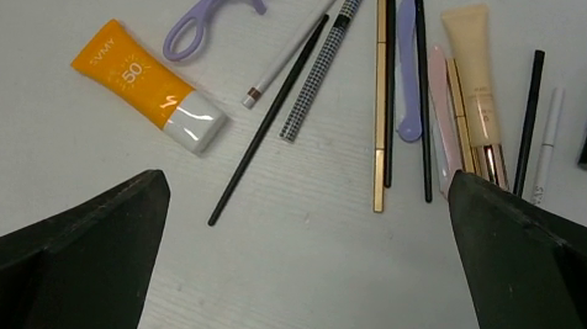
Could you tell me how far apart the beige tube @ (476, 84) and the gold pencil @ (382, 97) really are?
6.0 cm
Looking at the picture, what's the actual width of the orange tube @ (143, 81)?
3.5 cm
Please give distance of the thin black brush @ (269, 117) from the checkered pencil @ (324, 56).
5.6 cm
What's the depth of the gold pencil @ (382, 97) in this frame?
32.0 cm
